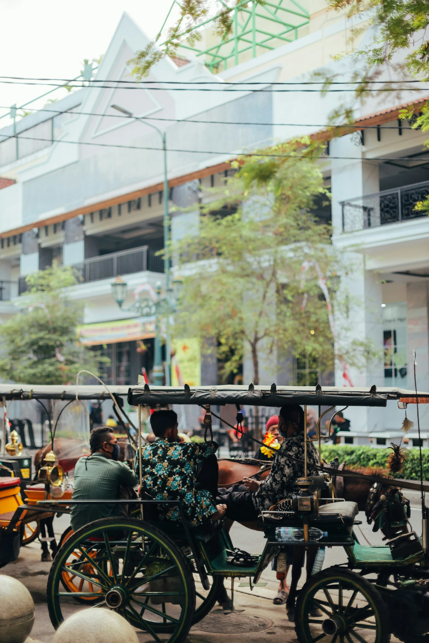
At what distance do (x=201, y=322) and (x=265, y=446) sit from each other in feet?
44.1

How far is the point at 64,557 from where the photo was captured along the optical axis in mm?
5238

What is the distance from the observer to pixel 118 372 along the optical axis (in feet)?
100

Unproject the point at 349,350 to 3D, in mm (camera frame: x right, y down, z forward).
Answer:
(3907, 830, 18578)

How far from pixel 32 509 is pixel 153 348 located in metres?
23.8

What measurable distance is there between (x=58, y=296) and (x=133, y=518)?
2262 centimetres

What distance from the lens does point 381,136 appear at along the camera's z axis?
19.2m

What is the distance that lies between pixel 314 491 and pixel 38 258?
2986cm

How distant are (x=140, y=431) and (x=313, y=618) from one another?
2.04 meters

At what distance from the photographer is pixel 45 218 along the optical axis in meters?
31.2

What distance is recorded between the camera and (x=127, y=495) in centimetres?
624

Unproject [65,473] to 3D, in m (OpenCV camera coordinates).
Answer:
(-1.94, 1.97, 8.33)

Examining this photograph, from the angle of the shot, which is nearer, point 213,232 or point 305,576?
point 305,576

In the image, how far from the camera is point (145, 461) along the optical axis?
551 cm

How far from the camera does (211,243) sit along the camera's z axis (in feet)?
61.2

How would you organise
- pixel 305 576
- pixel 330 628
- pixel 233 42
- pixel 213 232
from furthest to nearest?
pixel 233 42 > pixel 213 232 > pixel 305 576 > pixel 330 628

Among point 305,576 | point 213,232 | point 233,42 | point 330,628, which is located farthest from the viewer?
point 233,42

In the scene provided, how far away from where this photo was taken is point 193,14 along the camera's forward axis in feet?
18.7

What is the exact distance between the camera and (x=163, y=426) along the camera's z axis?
18.5 ft

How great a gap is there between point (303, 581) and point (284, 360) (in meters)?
15.1

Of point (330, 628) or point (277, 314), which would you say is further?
point (277, 314)

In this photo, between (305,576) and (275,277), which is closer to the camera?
(305,576)

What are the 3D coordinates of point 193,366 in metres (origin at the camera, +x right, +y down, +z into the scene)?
(-0.80, 1.73, 24.44)
